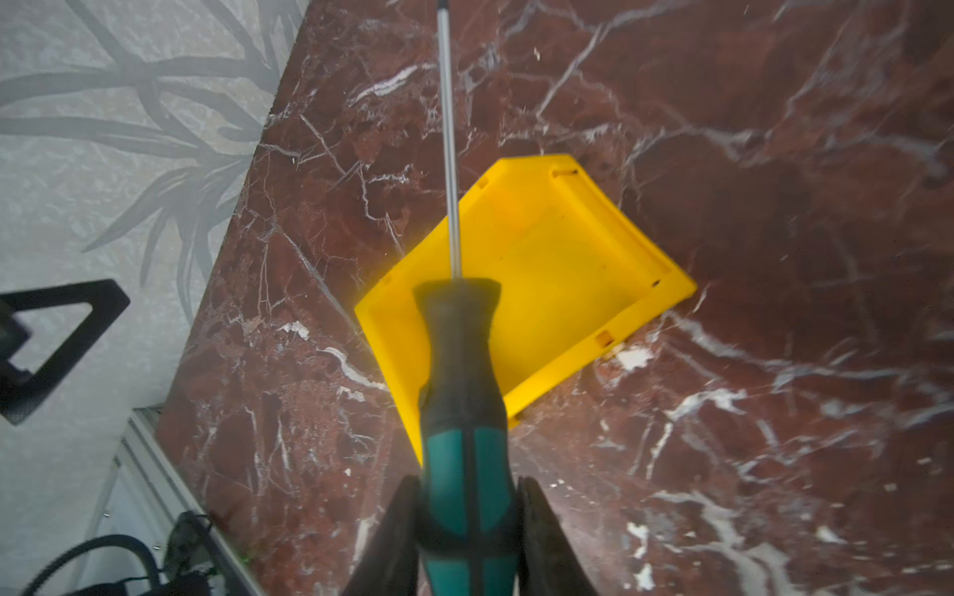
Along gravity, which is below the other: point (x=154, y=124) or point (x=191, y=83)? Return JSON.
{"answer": "point (x=191, y=83)"}
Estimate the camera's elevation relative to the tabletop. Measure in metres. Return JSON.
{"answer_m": 0.257}
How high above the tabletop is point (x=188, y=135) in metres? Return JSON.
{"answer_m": 0.055}
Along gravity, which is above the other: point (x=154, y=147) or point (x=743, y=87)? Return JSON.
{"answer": "point (x=154, y=147)"}
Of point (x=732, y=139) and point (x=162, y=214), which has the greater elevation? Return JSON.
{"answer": "point (x=162, y=214)"}
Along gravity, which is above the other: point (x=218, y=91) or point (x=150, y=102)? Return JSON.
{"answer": "point (x=150, y=102)"}
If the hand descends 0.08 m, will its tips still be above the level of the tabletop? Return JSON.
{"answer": true}
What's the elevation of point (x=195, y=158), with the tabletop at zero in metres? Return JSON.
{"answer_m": 0.038}
